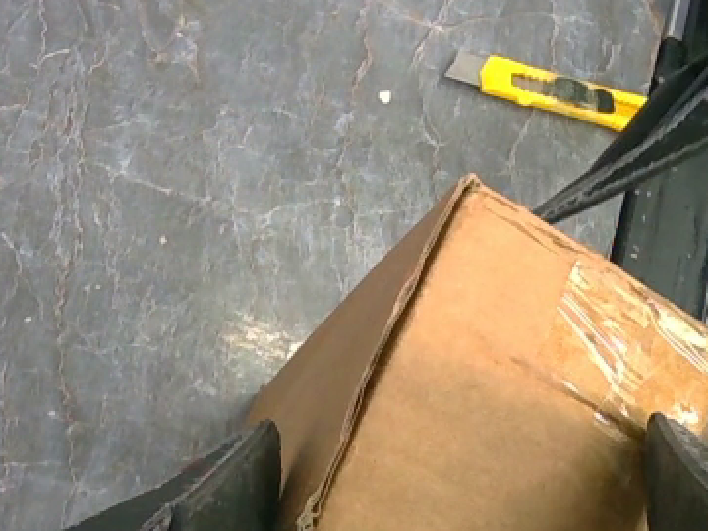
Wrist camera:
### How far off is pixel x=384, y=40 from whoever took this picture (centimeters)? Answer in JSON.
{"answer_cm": 41.9}

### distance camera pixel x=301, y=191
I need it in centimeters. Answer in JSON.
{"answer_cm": 38.1}

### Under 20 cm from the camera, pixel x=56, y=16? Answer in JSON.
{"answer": false}

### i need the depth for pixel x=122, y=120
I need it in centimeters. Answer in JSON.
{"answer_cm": 36.5}

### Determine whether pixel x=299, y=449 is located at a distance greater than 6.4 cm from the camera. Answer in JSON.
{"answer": true}

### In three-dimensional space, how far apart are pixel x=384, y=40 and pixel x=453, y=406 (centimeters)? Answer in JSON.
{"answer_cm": 32.5}

